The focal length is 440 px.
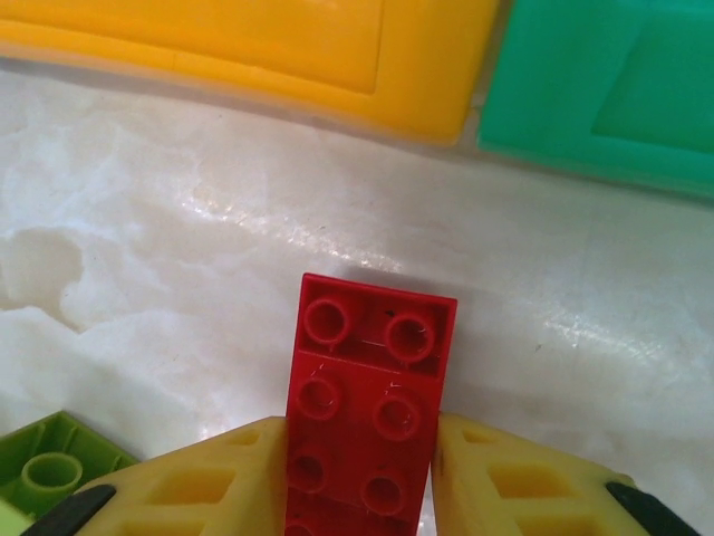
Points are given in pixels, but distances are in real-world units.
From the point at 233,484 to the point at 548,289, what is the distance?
7.8 centimetres

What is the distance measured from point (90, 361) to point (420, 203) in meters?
0.103

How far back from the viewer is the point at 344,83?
2.84 inches

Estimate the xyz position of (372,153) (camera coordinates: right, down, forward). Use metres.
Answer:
(0.004, -0.029, 0.107)

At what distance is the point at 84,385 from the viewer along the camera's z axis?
12.7 cm

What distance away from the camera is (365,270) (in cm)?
10.9

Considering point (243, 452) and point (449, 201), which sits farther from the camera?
point (449, 201)

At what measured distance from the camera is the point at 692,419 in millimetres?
98

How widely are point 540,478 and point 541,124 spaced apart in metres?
0.055

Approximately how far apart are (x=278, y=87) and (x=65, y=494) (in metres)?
0.110

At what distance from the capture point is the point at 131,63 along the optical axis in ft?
0.265

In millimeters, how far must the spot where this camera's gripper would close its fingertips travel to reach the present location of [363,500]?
12

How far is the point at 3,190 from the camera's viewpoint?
0.127 metres

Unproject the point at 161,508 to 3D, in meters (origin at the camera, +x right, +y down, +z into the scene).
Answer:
(-0.026, 0.031, 0.058)

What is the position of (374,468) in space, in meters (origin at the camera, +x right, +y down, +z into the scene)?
(0.003, 0.039, 0.088)

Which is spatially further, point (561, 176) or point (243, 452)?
point (561, 176)

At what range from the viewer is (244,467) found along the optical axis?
0.069 metres

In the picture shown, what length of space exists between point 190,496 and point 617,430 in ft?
0.304

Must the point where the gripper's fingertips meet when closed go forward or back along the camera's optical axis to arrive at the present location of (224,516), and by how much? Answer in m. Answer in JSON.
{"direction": "back", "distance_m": 0.037}

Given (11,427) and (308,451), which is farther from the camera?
(11,427)

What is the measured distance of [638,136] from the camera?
6.2 centimetres

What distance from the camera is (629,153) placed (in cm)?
6.4

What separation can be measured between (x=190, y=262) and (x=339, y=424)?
0.199 feet

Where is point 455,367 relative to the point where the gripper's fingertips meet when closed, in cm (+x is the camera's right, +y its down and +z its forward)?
(2.3, -1.2, 1.3)

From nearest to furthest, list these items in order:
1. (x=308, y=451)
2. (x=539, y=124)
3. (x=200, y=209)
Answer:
1. (x=539, y=124)
2. (x=308, y=451)
3. (x=200, y=209)

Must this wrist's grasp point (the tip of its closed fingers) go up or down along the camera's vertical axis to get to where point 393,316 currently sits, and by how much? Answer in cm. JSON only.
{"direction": "up", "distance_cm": 2.6}

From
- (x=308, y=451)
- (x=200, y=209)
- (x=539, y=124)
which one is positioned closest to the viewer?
(x=539, y=124)
